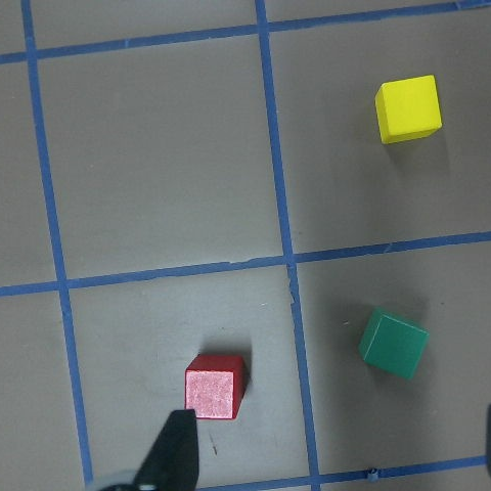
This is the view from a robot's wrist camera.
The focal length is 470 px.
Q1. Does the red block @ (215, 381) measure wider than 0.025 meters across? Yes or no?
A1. Yes

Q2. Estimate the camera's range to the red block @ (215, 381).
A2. 44.8 centimeters

